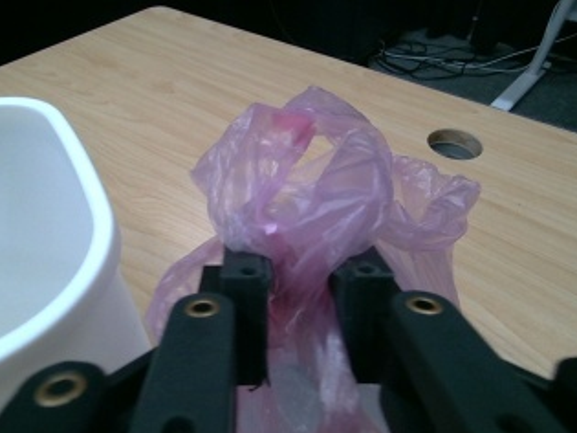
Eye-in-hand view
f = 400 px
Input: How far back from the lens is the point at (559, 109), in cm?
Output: Estimated at 166.9 centimetres.
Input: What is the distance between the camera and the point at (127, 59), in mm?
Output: Maybe 522 millimetres.
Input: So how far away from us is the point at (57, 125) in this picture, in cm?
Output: Roughly 14.5 centimetres from the viewpoint.
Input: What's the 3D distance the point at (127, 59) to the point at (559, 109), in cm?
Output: My estimate is 174.0 centimetres.
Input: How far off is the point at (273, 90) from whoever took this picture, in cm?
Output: 46.7 centimetres, roughly.
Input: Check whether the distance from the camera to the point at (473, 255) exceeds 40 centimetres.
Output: no
